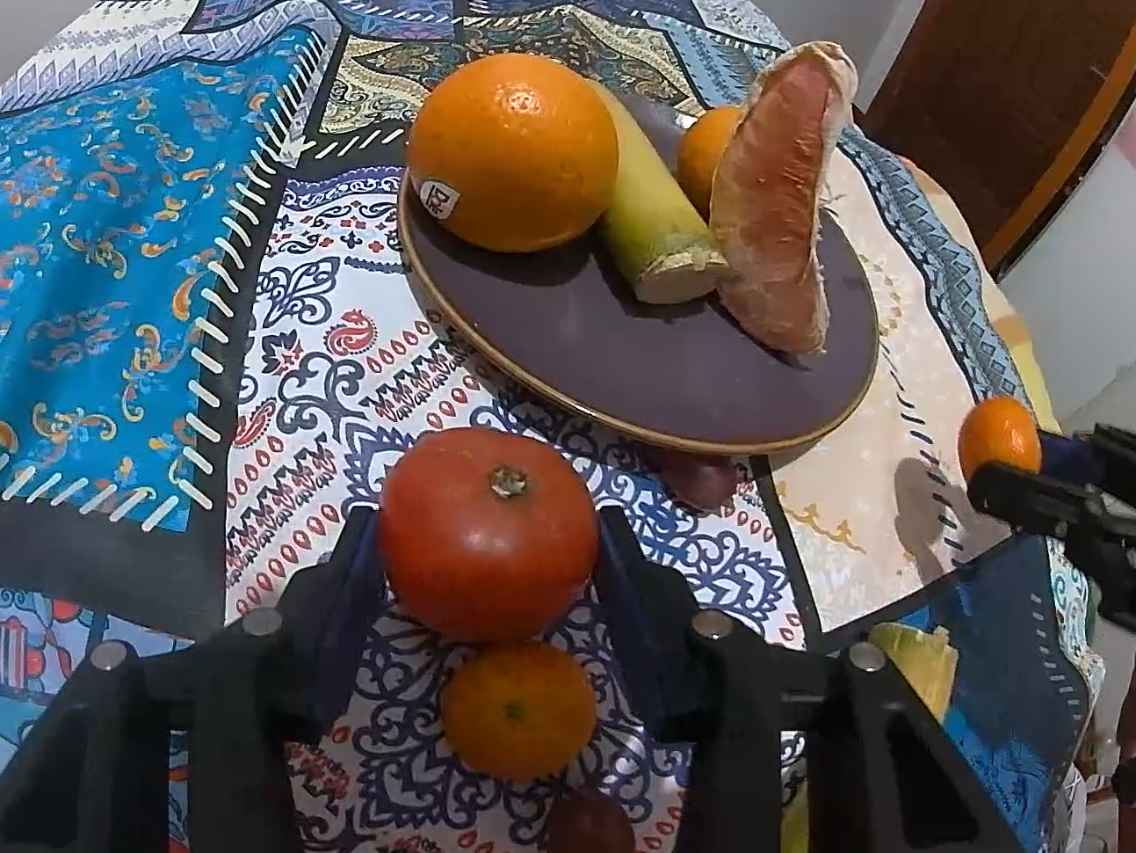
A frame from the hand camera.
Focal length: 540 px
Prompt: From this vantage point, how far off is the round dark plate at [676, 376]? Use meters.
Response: 0.166 meters.

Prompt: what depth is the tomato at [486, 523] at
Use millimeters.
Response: 99 millimeters.

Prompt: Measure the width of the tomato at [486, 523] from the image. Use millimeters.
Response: 45 millimeters.

